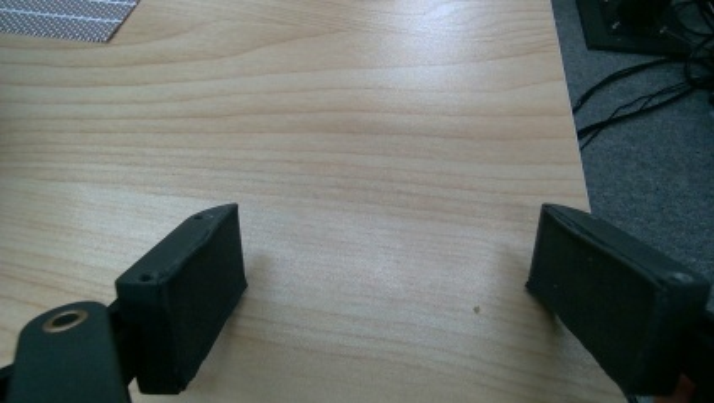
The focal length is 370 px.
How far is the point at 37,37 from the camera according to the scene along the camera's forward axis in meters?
0.151

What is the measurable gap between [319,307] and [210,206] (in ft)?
0.154

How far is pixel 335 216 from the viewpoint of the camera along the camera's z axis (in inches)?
4.38

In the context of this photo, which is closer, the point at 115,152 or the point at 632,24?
the point at 115,152

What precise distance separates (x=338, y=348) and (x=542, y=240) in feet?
0.183

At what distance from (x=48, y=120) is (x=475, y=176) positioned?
0.150m

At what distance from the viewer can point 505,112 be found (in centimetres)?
13.1

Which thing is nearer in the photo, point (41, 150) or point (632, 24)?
point (41, 150)

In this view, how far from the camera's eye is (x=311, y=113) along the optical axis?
13.1cm

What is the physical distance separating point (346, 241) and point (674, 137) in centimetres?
125.4

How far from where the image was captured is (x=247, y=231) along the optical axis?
0.357ft

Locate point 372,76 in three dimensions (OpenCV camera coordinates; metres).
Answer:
(0.006, -0.048, 0.140)

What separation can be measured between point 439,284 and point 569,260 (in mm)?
35

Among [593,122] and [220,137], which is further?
[593,122]

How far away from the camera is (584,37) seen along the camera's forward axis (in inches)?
46.78

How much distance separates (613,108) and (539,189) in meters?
1.183

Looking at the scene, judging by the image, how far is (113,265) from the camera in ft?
0.341

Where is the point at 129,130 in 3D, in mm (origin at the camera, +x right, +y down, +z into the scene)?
(-80, -25, 128)

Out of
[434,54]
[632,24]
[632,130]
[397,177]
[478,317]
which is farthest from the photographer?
[632,24]

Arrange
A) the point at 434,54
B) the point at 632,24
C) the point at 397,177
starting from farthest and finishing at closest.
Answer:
the point at 632,24, the point at 434,54, the point at 397,177

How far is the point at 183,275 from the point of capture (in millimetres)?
64

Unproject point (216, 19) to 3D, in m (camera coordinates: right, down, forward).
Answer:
(-0.060, -0.078, 0.157)

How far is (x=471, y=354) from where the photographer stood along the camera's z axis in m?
0.092
